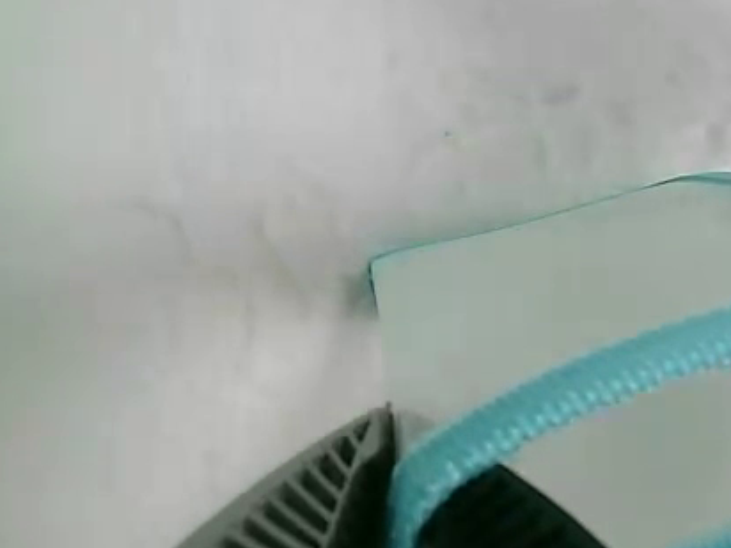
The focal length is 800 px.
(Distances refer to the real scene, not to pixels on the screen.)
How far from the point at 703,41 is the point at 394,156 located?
126 mm

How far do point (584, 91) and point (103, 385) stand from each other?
0.214m

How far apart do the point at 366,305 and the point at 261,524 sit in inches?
7.96

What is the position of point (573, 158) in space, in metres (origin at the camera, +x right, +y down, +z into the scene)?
(0.079, -0.044, 0.298)

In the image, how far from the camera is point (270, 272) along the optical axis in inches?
12.19

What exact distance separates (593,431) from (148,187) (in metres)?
0.192

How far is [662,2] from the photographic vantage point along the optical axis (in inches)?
11.89

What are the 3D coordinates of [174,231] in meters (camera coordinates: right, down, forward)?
(-0.073, -0.016, 0.318)

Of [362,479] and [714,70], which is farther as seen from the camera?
[714,70]

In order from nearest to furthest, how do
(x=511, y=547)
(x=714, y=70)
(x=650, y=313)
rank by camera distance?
(x=511, y=547) → (x=650, y=313) → (x=714, y=70)

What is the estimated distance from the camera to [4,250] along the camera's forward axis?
1.074 ft

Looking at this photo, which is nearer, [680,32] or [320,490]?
[320,490]

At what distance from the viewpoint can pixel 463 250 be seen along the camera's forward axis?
294mm

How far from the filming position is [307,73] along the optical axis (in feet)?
1.051

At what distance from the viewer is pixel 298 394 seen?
0.986ft

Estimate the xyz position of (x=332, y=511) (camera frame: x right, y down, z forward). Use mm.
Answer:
(-4, 31, 107)

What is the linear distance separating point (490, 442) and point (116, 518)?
232 mm

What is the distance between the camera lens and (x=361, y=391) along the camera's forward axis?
29.7 cm

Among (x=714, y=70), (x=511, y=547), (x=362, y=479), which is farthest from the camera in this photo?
(x=714, y=70)

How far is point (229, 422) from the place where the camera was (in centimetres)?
30.3

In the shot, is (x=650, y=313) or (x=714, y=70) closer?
(x=650, y=313)

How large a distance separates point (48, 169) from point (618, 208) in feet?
0.730

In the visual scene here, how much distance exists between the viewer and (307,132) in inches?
12.46
